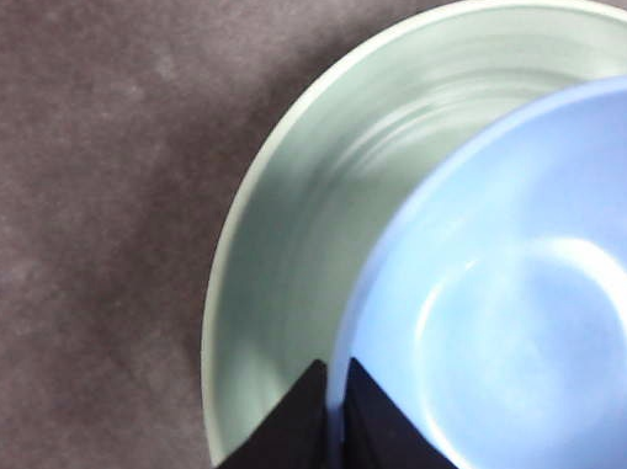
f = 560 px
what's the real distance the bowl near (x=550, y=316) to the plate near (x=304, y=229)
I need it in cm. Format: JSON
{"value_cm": 7.6}
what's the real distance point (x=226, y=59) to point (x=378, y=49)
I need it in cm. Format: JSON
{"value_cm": 4.8}
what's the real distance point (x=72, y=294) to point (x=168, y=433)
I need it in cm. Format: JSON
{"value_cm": 4.6}
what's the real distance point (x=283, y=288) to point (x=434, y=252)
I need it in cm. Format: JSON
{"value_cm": 4.3}
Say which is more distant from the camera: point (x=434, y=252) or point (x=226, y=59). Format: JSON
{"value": "point (x=226, y=59)"}
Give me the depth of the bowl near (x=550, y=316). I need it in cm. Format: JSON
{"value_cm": 16.1}
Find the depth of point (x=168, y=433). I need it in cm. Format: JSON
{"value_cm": 15.4}
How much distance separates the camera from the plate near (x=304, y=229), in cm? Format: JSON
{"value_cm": 16.2}
